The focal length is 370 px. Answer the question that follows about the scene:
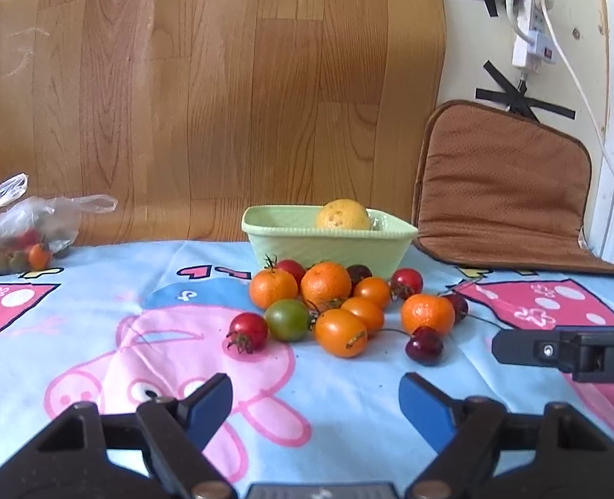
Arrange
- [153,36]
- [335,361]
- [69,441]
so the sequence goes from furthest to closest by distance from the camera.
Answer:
1. [153,36]
2. [335,361]
3. [69,441]

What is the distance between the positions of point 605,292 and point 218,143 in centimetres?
55.3

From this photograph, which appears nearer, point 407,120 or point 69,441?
point 69,441

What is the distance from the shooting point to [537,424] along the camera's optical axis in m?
0.08

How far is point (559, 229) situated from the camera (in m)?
0.57

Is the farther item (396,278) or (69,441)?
(396,278)

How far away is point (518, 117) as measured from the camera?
0.51m

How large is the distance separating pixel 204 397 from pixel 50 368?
16.1 centimetres

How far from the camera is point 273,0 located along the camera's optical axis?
0.43m

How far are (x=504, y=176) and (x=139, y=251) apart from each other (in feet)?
1.80

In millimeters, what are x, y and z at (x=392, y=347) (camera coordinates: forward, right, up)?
(244, 59, -67)

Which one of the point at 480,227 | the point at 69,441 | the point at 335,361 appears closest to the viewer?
the point at 69,441

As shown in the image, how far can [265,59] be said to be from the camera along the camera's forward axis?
454 mm

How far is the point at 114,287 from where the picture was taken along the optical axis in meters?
0.32

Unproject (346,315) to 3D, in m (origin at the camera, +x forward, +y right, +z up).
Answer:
(0.233, 0.025, -0.042)

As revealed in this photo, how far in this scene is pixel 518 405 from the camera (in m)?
0.18

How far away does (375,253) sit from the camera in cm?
34.0

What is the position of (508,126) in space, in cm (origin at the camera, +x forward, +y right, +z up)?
(51.3, 31.9, 20.8)

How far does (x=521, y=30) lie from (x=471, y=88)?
0.14m

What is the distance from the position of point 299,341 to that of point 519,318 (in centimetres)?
19.9

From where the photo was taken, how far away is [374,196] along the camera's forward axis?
0.55 m

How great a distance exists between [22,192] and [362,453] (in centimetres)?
49.1
